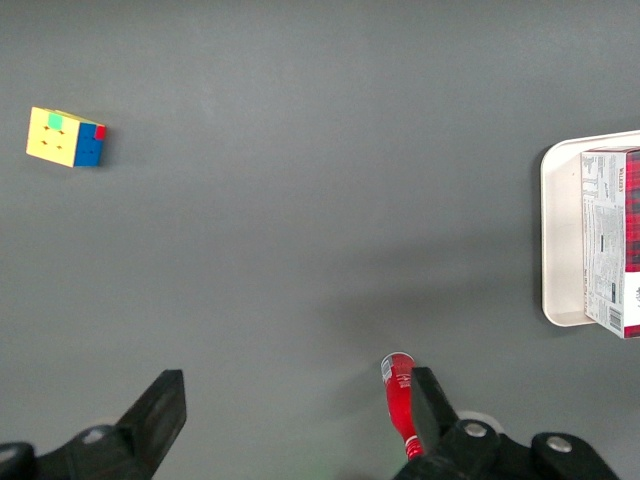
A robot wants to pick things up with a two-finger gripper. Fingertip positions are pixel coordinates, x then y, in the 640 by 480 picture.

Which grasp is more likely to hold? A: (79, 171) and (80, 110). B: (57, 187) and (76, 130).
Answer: A

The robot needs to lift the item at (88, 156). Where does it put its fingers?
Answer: [[67, 170], [68, 104]]

